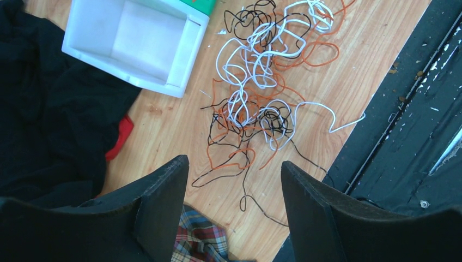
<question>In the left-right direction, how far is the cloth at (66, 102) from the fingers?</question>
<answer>Left by 28.8 centimetres.</answer>
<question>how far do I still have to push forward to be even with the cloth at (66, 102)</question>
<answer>20.6 centimetres.</answer>
